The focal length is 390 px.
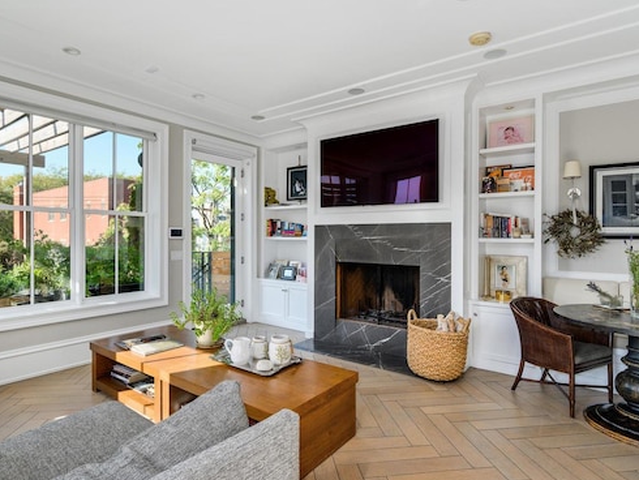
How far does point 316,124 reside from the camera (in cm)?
433

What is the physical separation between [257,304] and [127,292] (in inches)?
67.9

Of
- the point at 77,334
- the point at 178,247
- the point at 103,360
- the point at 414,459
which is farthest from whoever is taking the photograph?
the point at 178,247

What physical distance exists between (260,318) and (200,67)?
10.4ft

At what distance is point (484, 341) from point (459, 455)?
155cm

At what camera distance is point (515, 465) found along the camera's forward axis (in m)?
2.09

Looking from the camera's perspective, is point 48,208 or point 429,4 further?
point 48,208

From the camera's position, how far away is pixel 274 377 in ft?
6.97

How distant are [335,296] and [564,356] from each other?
2148 mm

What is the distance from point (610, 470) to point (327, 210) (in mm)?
3031

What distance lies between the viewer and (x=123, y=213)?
3.83 meters

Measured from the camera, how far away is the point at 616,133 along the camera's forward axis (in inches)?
131

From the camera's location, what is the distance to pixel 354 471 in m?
2.01

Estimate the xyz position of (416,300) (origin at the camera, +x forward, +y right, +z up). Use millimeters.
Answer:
(3962, 973, -608)

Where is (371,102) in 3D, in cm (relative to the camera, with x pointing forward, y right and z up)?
(383, 50, 134)

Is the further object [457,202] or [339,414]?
[457,202]

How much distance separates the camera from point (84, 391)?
113 inches

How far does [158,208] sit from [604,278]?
4.17m

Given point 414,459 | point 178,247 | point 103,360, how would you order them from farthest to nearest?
point 178,247 → point 103,360 → point 414,459

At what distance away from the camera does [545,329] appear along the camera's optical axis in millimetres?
2720

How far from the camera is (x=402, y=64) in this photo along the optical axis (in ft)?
10.2

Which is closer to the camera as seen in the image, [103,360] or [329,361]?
[103,360]

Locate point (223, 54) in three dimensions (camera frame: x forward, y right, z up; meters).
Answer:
(2.93, -0.73, 1.40)
